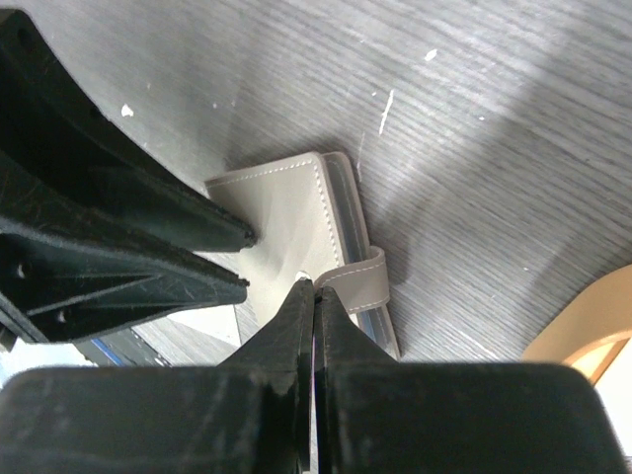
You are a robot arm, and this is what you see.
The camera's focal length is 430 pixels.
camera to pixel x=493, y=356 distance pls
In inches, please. Looks like 6.8 inches.
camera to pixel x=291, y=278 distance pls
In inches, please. Looks like 7.7 inches.
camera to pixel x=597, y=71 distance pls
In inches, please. Looks like 4.6 inches.
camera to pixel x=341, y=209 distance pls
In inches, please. Looks like 6.5 inches.
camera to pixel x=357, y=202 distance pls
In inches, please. Looks like 6.8 inches.
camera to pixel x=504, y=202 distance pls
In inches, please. Looks like 5.7 inches.
